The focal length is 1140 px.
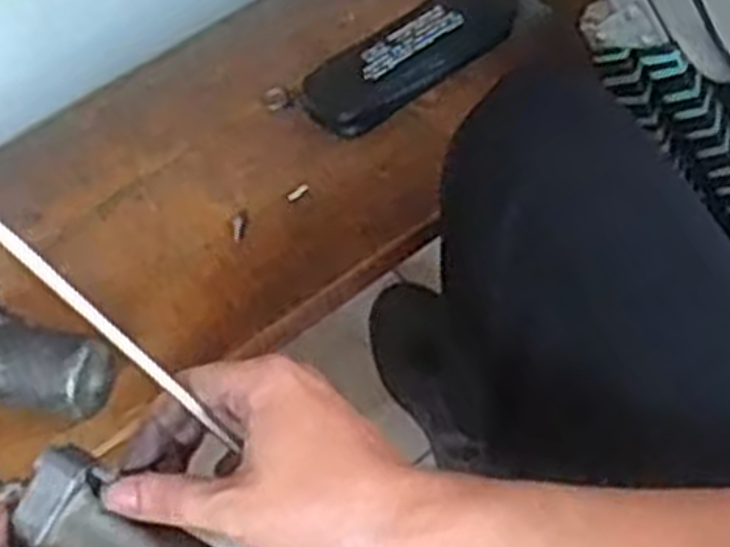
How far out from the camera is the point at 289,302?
742mm

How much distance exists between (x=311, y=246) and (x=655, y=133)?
0.801 feet

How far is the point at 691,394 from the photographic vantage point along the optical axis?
1.719 ft

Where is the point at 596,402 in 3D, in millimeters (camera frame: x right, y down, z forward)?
(113, 63, 553)

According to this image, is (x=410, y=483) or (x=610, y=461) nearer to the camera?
(x=410, y=483)

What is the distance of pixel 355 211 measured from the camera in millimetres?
766

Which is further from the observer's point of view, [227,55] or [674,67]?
[227,55]

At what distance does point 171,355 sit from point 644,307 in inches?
13.01

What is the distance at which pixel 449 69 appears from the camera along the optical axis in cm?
81.5

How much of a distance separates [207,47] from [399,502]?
0.52m

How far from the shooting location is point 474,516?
446 millimetres

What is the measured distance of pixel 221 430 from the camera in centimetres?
49.7

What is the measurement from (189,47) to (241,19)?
47 mm

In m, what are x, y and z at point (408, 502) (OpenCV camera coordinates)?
(0.018, 0.089, 0.452)

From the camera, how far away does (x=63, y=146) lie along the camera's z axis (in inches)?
32.80

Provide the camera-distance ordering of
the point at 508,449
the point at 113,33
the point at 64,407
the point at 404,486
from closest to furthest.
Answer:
the point at 404,486, the point at 508,449, the point at 64,407, the point at 113,33

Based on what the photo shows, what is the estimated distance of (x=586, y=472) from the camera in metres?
0.56

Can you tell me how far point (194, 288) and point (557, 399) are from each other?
29.1 cm

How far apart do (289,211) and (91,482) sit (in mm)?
310

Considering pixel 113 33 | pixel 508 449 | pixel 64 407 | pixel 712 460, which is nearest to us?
pixel 712 460

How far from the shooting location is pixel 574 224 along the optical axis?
22.00 inches

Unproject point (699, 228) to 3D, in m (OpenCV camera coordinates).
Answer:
(0.168, -0.022, 0.559)

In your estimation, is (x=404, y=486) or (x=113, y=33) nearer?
(x=404, y=486)
